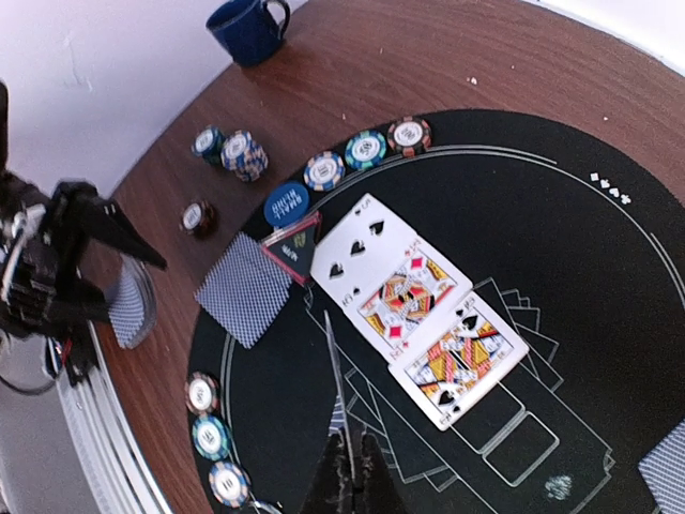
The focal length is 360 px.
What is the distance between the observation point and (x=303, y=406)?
26.9cm

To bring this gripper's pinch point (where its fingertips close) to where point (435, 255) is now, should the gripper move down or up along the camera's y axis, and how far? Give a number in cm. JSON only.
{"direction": "up", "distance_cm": 5.3}

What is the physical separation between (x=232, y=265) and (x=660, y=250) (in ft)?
1.243

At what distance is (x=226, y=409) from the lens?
0.953ft

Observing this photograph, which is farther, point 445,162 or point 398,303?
point 445,162

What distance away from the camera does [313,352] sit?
28.3 centimetres

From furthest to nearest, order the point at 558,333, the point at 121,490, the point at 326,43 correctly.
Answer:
the point at 326,43
the point at 121,490
the point at 558,333

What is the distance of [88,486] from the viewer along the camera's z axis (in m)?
0.312

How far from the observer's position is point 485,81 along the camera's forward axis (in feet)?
1.057

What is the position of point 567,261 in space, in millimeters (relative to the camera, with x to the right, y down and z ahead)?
(164, 6, 237)

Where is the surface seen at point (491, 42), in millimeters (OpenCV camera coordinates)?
(162, -238, 339)

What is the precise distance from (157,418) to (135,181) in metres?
0.346

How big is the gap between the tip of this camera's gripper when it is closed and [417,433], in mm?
165

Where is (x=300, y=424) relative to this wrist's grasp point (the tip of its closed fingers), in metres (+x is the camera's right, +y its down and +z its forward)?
(-0.039, 0.080, 0.172)

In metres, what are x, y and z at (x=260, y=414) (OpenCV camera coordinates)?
(-0.073, 0.134, 0.278)

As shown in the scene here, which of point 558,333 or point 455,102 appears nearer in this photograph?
point 558,333

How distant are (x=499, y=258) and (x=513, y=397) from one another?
0.337ft

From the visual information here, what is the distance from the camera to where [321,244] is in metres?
0.315

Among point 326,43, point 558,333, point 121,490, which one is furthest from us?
point 326,43

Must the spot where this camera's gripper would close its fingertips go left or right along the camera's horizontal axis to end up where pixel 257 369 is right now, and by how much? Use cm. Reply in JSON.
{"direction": "left", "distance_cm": 7.9}

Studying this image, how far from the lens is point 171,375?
328 millimetres

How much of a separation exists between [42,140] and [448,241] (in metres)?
0.612

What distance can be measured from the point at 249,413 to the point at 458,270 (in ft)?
0.682

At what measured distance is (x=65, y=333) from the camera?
16.03 inches

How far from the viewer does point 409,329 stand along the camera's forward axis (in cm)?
26.2

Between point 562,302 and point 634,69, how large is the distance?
0.911 ft

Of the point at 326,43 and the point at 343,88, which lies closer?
the point at 343,88
